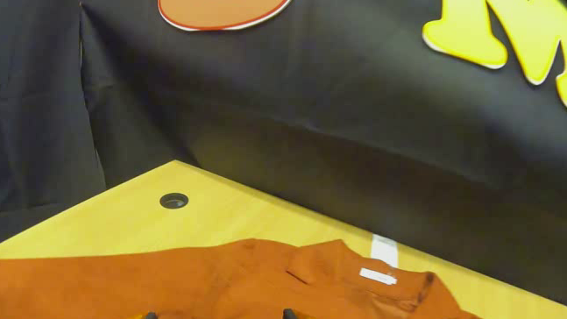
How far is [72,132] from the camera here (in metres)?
0.587

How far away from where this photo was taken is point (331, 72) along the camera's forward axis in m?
0.389

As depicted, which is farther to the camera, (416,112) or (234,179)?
(234,179)

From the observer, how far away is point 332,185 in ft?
1.595

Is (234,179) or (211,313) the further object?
(234,179)

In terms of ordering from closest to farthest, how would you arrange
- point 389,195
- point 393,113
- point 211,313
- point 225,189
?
point 211,313 → point 393,113 → point 389,195 → point 225,189

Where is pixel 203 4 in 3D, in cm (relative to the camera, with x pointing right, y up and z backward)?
(-11.9, 32.2, -42.2)

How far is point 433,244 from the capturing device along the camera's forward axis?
440mm

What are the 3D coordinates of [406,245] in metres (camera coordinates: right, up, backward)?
(0.239, -0.168, -0.473)

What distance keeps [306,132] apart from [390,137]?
0.133 meters

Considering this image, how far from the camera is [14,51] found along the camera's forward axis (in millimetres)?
414

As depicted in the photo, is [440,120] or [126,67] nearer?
[440,120]

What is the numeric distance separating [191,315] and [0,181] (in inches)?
31.15

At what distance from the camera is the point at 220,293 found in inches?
12.06

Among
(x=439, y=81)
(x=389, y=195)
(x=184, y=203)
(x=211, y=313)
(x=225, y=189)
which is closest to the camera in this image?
(x=211, y=313)

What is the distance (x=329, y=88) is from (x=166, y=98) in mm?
341

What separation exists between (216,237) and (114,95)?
0.489 m

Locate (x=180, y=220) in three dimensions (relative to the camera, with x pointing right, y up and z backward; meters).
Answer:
(-0.179, -0.119, -0.455)

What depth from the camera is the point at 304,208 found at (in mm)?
551

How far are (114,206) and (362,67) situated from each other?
50.4 cm

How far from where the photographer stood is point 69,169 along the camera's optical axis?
60.7 cm

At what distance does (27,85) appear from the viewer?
0.474 metres

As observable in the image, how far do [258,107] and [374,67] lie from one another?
0.202 metres
